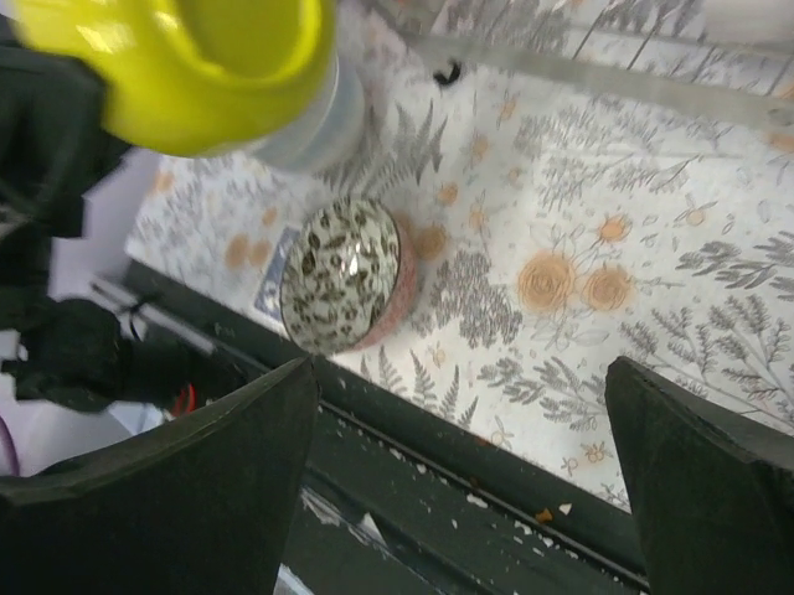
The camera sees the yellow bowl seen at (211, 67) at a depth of 177 millimetres.
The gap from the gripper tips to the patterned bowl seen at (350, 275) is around 296 millimetres.
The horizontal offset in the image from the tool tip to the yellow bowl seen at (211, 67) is 83 millimetres to the left.
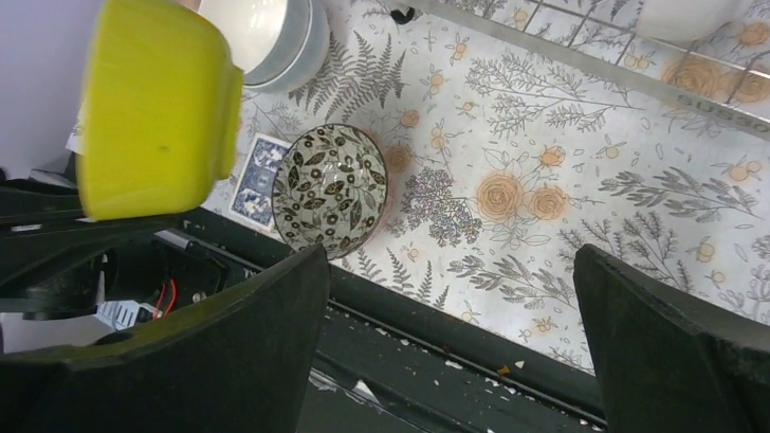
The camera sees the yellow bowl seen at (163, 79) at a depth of 181 millimetres.
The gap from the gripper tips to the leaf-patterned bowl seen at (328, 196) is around 309 millimetres.
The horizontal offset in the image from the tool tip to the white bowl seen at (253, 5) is 185 millimetres to the left.
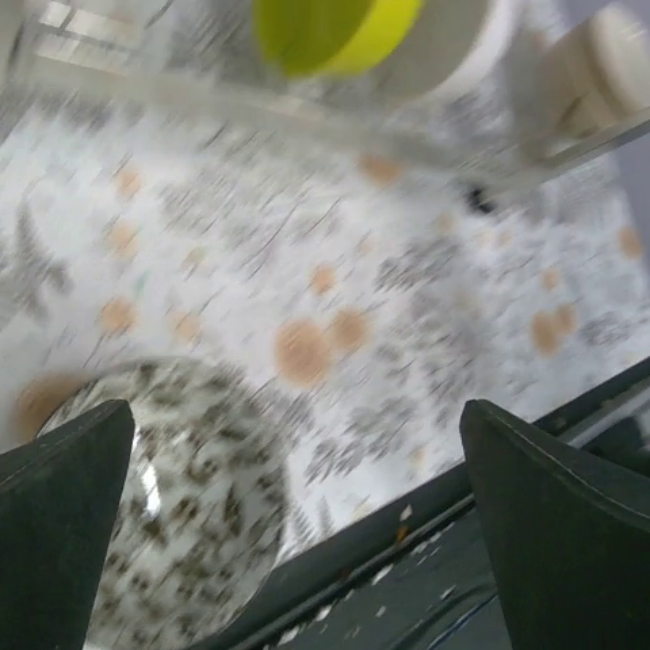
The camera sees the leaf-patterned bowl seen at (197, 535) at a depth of 283 millimetres.
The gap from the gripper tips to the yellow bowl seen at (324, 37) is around 232 millimetres.
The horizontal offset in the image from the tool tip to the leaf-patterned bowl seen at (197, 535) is 52 millimetres to the left.
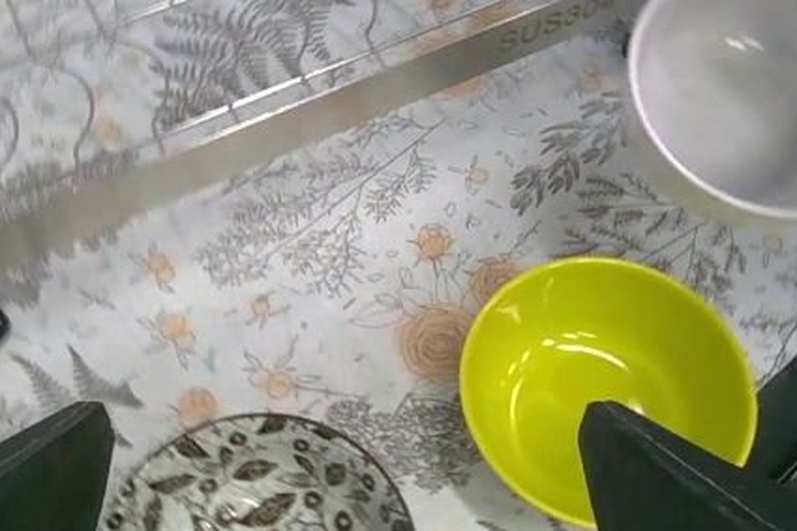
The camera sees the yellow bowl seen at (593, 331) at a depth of 356 millimetres.
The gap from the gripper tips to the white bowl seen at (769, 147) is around 267 millimetres.
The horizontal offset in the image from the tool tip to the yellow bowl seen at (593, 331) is 104 millimetres to the right.
